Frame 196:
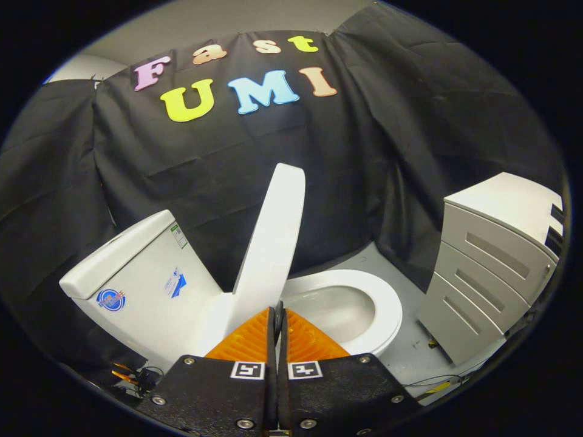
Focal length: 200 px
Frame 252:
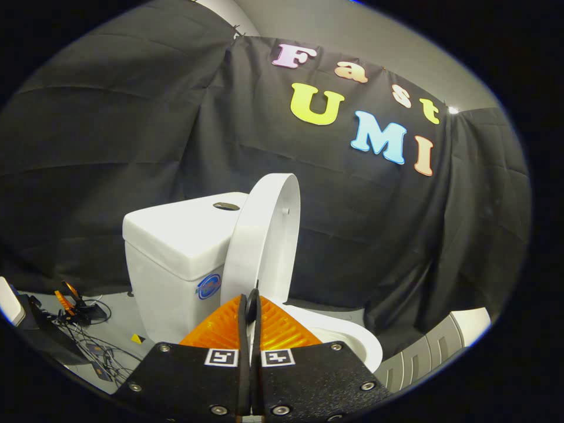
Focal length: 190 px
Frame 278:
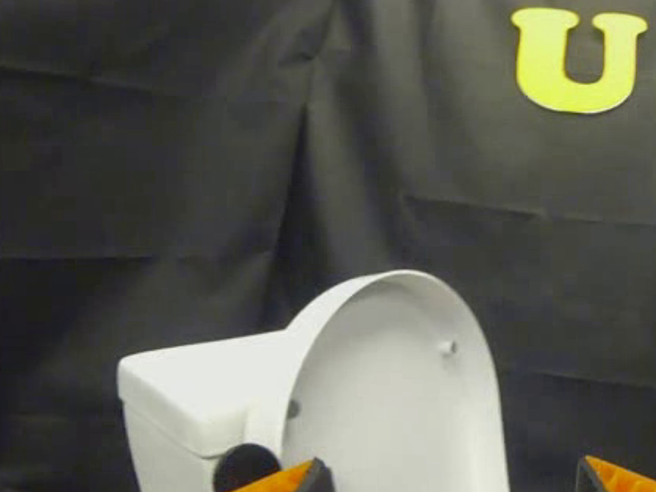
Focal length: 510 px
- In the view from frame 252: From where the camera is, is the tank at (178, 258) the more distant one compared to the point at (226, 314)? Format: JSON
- {"value": true}
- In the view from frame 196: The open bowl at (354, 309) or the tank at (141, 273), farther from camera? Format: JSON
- {"value": "open bowl"}
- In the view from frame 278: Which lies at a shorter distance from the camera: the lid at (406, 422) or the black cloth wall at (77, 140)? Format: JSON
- {"value": "lid"}
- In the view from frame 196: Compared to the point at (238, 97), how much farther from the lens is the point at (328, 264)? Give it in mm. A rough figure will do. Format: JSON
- {"value_mm": 406}
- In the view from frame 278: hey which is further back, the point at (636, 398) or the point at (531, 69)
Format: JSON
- {"value": "point at (531, 69)"}
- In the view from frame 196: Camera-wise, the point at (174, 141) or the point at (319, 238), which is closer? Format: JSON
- {"value": "point at (174, 141)"}
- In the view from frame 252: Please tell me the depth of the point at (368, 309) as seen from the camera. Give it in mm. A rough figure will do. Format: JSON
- {"value_mm": 1317}
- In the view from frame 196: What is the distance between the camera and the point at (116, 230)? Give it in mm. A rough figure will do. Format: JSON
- {"value_mm": 875}
